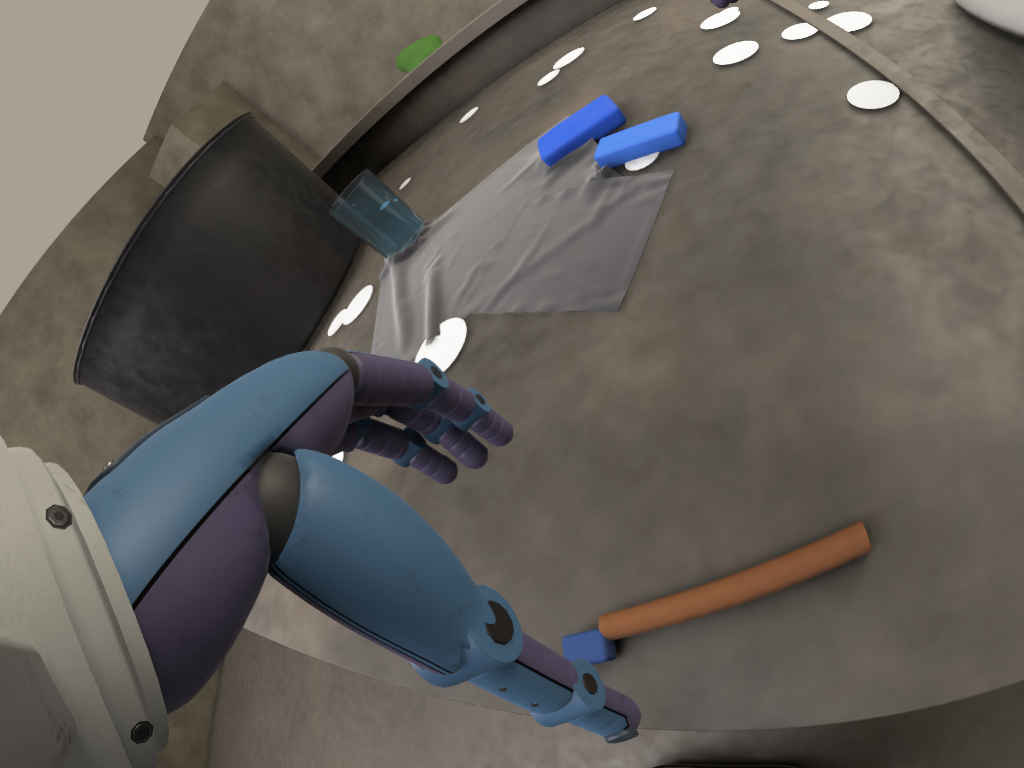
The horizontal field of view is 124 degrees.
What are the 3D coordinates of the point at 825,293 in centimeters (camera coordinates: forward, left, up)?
(30.8, -24.5, 7.1)

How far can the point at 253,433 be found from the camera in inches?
3.13

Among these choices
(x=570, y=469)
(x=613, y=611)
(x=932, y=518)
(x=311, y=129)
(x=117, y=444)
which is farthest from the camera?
(x=311, y=129)

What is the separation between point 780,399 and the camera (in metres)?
0.299

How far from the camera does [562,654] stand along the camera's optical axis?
12.11 inches

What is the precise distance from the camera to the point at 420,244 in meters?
0.906

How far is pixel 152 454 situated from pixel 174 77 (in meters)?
4.034

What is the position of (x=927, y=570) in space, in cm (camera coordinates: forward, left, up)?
(17.9, -23.5, -10.5)

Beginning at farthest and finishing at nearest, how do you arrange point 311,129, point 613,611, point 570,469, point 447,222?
1. point 311,129
2. point 447,222
3. point 570,469
4. point 613,611

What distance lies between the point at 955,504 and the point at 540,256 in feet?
1.715

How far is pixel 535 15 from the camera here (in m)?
1.188

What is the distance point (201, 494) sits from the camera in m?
0.062

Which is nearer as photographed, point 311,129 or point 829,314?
point 829,314

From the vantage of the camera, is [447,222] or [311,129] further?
[311,129]

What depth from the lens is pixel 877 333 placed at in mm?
265

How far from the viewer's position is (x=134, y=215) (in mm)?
2560

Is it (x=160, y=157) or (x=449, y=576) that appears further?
(x=160, y=157)

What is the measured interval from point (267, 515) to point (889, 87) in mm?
631

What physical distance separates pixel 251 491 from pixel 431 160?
139.7 centimetres

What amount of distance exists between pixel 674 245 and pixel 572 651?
38.2 centimetres

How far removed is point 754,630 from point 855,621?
0.209 ft

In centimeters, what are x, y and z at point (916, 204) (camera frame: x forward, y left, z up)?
(27.4, -34.1, 15.1)

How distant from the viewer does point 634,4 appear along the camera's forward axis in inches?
39.51
